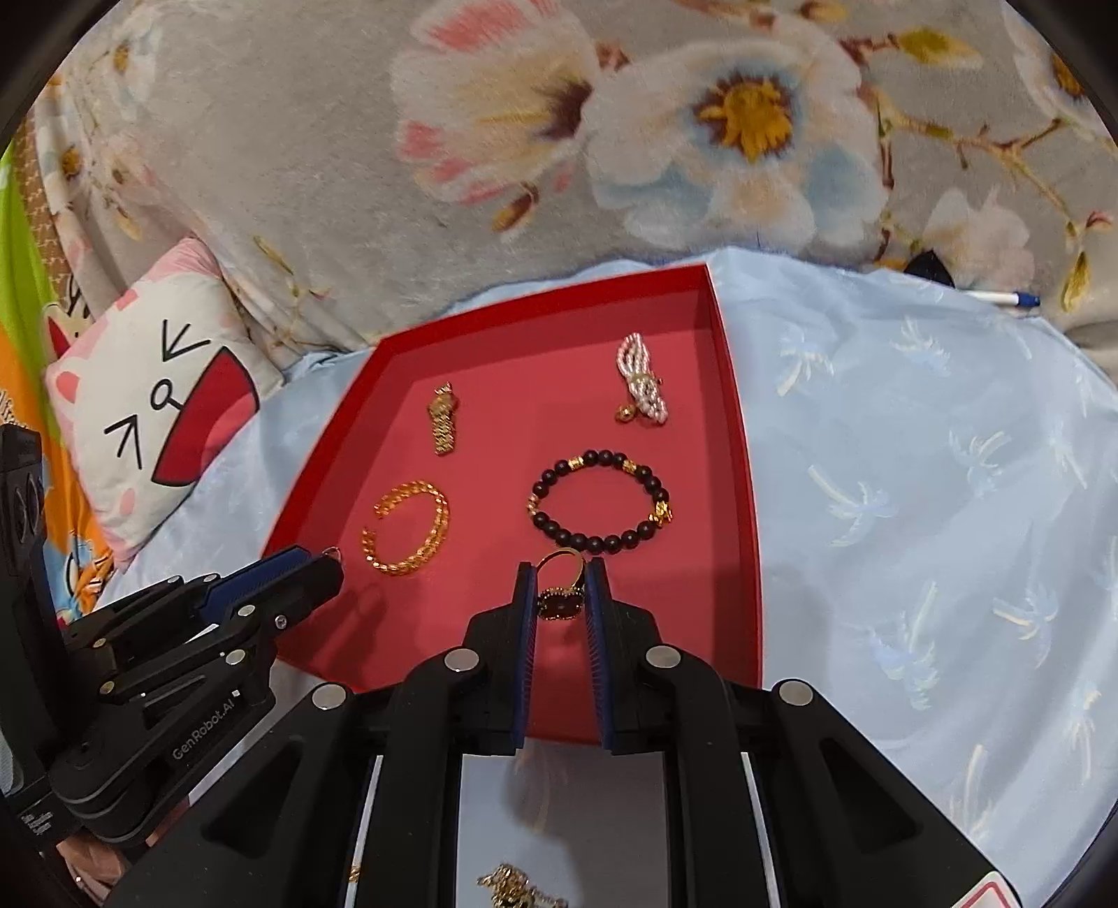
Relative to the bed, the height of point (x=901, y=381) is 0.6 inches.
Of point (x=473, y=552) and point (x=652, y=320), point (x=473, y=552) is lower.
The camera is 6.8 inches above the bed.
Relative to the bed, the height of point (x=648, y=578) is 0.0 inches.
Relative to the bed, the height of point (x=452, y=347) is 1.1 inches.
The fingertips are 2.1 inches off the bed.
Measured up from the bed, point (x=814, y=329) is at 0.7 inches.
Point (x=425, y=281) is 1.6 inches above the bed.
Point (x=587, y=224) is 2.4 inches above the bed.
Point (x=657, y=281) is 2.0 inches above the bed.
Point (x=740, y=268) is 1.0 inches above the bed.
